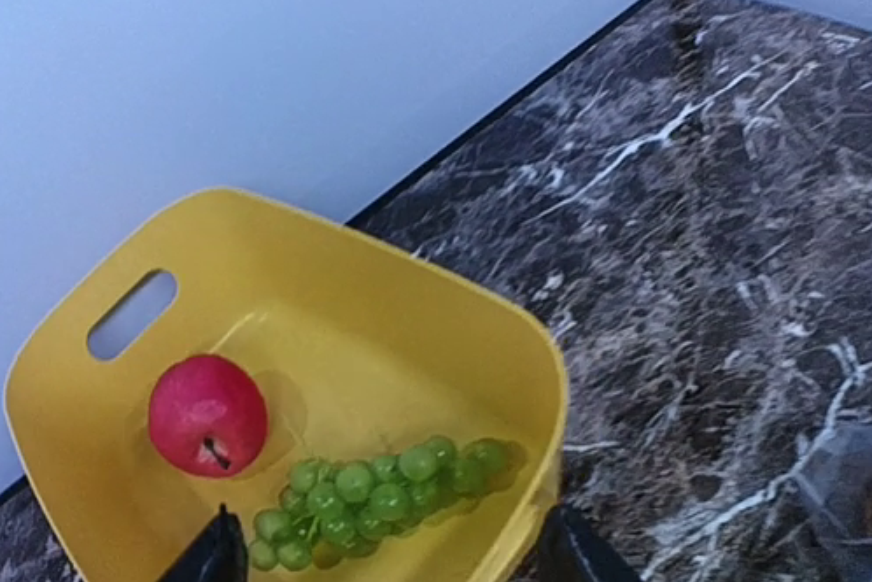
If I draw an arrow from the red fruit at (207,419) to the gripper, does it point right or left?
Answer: right
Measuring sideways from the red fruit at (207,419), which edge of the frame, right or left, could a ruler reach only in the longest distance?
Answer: right
